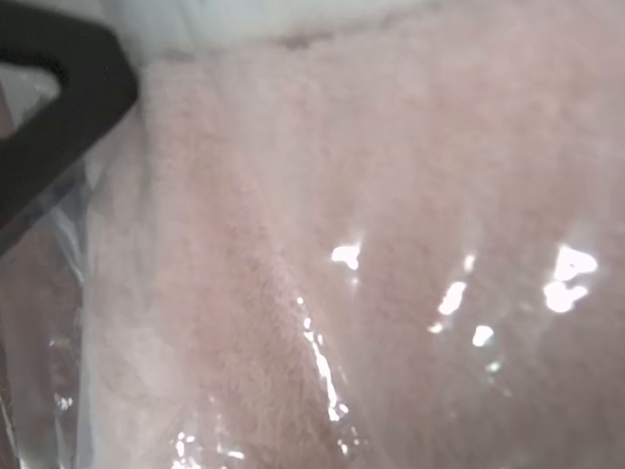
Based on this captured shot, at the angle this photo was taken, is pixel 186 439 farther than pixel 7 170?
Yes

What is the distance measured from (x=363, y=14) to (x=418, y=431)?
6.7 cm

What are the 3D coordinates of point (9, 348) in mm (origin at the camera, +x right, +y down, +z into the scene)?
(-144, 51, 221)

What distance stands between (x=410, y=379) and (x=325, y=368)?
0.059ft

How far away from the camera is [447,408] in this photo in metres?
0.081

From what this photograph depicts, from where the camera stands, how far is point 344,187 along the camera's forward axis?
0.080m

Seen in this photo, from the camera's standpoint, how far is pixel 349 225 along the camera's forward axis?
8.1 cm

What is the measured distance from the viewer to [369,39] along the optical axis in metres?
0.078

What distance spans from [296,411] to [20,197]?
6.4 cm

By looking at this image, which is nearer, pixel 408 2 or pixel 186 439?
pixel 408 2

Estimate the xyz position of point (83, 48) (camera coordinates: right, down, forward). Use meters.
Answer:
(-0.041, -0.030, 0.090)

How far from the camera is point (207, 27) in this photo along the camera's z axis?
92mm

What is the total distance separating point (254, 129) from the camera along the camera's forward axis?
0.287ft

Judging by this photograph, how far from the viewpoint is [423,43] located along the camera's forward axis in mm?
74

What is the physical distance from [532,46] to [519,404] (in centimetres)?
5.0

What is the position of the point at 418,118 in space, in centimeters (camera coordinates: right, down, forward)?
(1.6, -1.6, 7.4)

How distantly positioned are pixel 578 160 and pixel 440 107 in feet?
0.066

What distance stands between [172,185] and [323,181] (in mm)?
32

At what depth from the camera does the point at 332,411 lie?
0.094 m

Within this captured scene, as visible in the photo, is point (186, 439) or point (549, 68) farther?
point (186, 439)

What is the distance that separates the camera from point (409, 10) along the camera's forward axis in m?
0.075
